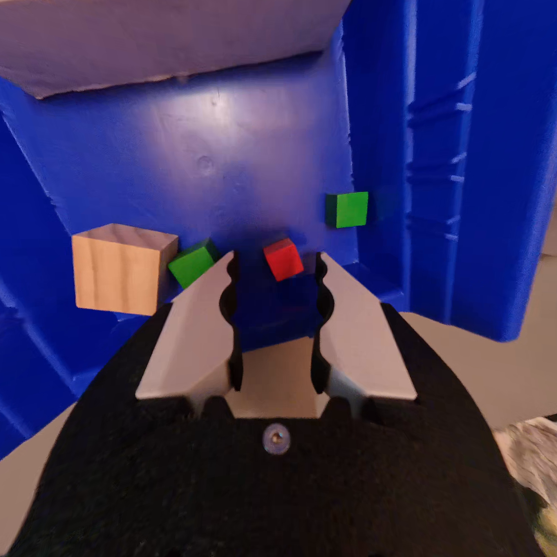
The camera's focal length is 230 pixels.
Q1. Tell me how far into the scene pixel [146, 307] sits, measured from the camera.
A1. 12.8 cm

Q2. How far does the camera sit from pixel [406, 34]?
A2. 9.2 cm

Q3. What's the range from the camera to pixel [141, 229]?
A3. 14.5 cm

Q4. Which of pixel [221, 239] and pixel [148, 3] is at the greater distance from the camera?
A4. Pixel [221, 239]

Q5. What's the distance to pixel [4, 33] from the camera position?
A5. 8.1 cm

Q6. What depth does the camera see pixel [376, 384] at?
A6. 6.5 cm

